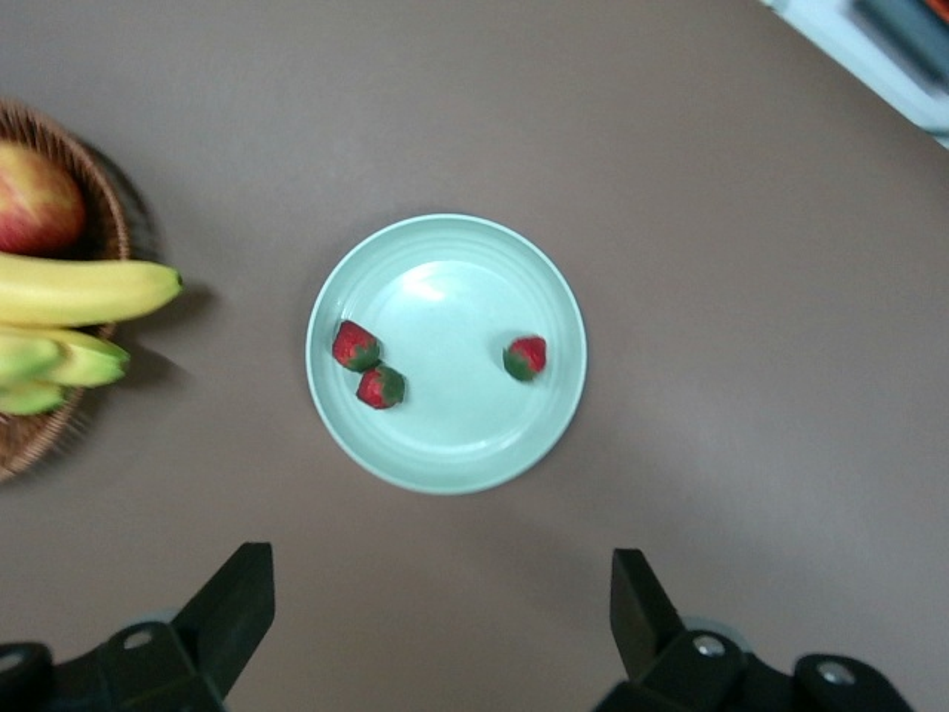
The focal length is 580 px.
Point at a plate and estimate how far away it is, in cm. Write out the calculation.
Pixel: (447, 288)
Opposite edges: (306, 354), (586, 354)
Span in pixels = 586 - 306 = 280 px
Real span ~ 19.9 cm
Distance from the camera = focal length * real span / span in pixels = 580 * 19.9 / 280 = 41.2 cm
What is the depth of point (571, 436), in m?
0.441
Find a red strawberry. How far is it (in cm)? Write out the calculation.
Pixel: (353, 344)
Opposite edges: (335, 338), (379, 360)
Span in pixels = sqrt((379 - 335)**2 + (360 - 338)**2) = 49 px
Real span ~ 3.4 cm
Distance from the camera = focal length * real span / span in pixels = 580 * 3.4 / 49 = 40.2 cm
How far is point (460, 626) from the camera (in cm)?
45.3
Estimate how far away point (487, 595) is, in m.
0.451
